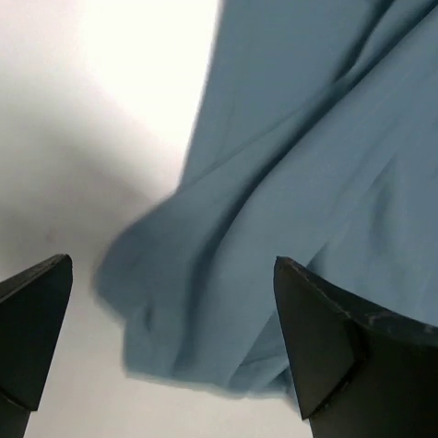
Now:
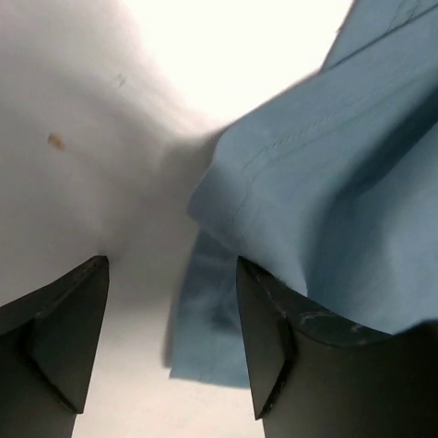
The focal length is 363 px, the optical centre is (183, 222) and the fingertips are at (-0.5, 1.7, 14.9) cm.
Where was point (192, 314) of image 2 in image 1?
[133, 324]
